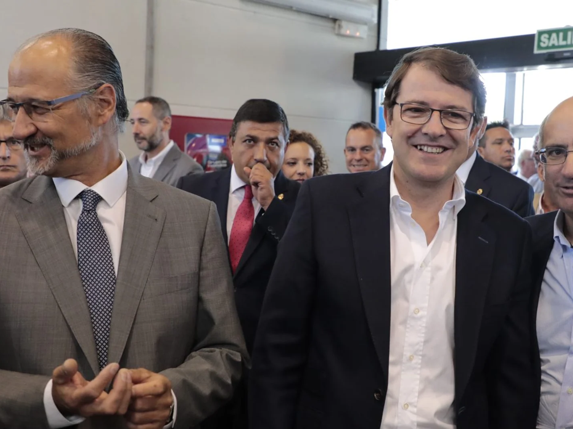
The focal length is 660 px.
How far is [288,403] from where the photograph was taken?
1812 millimetres

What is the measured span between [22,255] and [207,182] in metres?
1.45

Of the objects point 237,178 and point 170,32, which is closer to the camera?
point 237,178

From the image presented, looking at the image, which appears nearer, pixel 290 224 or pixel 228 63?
pixel 290 224

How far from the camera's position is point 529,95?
26.9ft

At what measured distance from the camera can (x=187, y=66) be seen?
297 inches

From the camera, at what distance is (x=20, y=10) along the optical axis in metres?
6.36

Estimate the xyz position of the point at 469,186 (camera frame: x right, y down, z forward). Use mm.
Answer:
(950, -144, 3365)

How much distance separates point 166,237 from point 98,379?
46cm

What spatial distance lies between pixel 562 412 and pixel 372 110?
7589mm

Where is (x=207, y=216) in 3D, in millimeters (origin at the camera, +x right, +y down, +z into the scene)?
(-225, 7, 1890)

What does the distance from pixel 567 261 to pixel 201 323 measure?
113 centimetres

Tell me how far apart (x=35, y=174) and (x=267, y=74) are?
21.8 feet

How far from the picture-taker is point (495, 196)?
3.29 m

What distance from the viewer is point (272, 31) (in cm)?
816

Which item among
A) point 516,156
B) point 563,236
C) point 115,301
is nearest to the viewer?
point 115,301

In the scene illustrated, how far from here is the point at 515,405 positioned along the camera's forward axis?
184 centimetres

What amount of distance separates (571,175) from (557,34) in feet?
17.1

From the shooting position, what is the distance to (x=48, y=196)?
1.76m

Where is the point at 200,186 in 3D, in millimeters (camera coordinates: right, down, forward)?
(-396, -128, 3062)

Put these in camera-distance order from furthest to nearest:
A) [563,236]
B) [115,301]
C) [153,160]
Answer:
[153,160] > [563,236] > [115,301]

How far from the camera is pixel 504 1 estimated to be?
7965mm
